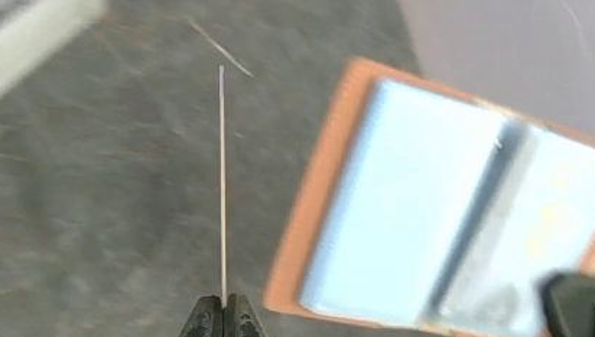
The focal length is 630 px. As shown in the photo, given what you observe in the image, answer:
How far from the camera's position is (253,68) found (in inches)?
19.20

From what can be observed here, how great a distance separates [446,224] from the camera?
258 millimetres

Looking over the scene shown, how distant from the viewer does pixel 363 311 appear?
25.7 centimetres

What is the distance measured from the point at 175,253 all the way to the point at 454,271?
167mm

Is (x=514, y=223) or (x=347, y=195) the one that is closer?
(x=347, y=195)

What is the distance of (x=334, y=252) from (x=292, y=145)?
0.861 feet

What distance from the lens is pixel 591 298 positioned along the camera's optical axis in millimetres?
310

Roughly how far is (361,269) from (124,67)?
20.7 cm

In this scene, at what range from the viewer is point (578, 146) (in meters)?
0.27

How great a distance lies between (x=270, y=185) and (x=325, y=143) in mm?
225

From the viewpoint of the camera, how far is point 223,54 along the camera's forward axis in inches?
18.12

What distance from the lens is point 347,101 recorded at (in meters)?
0.23

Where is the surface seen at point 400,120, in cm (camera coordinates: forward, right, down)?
(23.4, 3.7, -1.7)

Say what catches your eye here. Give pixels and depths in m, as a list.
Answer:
- pale blue-grey card (397, 203): 0.246 m

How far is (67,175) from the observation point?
12.53 inches

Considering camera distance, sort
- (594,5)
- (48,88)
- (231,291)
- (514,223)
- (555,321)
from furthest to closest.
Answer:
(594,5) > (231,291) > (48,88) > (555,321) > (514,223)

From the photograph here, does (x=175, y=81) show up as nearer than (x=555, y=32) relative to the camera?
Yes

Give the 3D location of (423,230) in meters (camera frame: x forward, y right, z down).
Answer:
(0.254, 0.050, 0.025)
